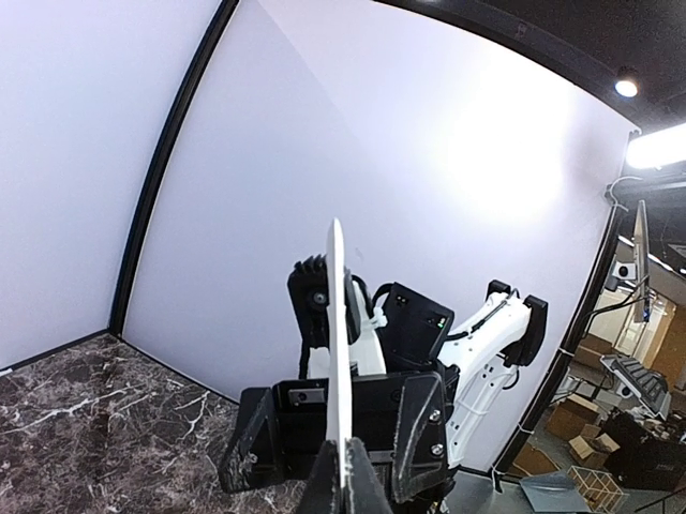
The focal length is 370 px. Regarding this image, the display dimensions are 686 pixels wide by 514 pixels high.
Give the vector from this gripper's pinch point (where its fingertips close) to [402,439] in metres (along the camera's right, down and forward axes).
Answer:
(0.028, 0.027, 0.057)

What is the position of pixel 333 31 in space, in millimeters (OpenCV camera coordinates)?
(-1, -505, 713)

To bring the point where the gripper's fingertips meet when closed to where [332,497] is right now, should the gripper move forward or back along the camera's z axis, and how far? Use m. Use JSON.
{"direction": "back", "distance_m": 0.027}

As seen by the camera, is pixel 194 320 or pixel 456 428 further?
pixel 194 320

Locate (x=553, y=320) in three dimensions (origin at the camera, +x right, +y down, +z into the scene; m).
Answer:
(0.479, 0.136, 0.699)

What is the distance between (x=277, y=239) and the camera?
30.22 inches

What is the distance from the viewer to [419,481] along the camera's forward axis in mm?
155

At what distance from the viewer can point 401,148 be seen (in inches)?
28.22

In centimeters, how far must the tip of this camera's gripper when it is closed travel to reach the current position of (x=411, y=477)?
7.5

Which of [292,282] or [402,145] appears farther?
[402,145]

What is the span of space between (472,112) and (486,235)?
256mm

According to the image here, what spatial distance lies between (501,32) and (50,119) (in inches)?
103.08

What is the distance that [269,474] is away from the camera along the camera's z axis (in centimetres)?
18.4

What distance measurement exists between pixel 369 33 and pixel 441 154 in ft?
1.035

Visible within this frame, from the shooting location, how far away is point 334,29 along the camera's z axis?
2.336 ft

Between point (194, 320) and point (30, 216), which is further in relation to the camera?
point (194, 320)

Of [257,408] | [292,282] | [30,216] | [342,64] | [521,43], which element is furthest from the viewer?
[521,43]

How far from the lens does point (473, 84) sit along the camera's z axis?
26.82 inches

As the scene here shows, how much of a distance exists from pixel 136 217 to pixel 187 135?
0.229 meters

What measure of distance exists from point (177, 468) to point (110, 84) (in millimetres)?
674

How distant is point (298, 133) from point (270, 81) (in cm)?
14.3

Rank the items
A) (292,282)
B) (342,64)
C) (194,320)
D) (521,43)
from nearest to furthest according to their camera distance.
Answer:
(292,282) → (342,64) → (194,320) → (521,43)

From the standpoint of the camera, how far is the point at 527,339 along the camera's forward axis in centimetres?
46.5

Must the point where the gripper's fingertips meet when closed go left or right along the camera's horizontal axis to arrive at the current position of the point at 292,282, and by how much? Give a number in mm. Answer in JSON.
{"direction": "left", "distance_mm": 28}

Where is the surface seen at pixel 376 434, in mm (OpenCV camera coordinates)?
(27, 112, 216)

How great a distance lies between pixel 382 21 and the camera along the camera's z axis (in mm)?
696

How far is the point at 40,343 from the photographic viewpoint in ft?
1.859
